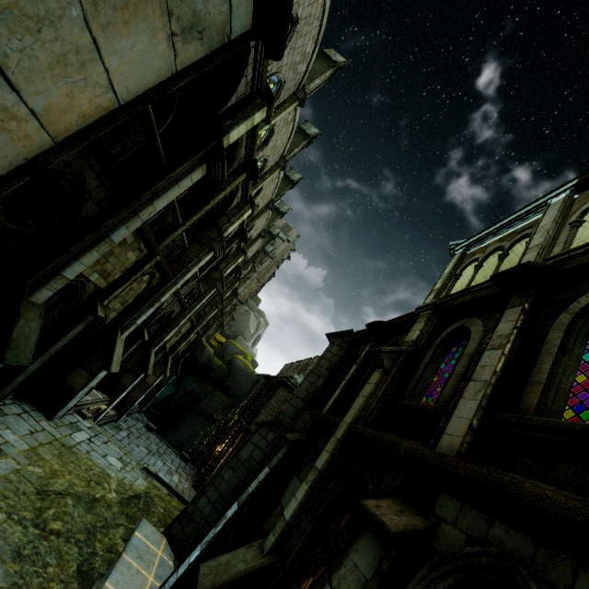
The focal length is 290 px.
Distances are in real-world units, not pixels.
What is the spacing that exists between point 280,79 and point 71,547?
787 inches

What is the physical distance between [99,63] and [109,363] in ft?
39.3

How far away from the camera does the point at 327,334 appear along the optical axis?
1191cm

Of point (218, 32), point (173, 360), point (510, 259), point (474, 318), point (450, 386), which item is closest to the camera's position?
point (218, 32)

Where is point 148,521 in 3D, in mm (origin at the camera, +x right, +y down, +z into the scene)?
(-4586, 7131, 9258)

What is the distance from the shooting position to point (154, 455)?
2131cm

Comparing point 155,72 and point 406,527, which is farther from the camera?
point 406,527

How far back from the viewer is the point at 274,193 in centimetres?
2834

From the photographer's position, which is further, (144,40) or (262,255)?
(262,255)

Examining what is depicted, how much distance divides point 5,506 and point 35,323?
158 inches

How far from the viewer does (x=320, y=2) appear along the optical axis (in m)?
13.7

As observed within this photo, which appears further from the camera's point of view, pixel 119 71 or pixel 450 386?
pixel 450 386

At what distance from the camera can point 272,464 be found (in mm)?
7668

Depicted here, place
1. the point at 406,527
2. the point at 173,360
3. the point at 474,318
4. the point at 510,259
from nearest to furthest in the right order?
the point at 406,527, the point at 474,318, the point at 510,259, the point at 173,360

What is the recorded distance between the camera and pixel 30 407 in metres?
10.5

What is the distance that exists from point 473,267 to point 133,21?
1176cm

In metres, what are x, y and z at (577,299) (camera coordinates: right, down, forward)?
(3.89, 0.07, 4.05)

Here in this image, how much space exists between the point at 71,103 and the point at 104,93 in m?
0.24

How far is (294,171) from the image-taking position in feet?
101

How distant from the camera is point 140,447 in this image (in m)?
20.7

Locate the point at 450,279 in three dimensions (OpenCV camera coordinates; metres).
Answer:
(5.93, -0.58, 11.19)

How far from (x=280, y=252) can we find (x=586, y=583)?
5026cm

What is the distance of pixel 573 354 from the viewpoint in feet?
11.9
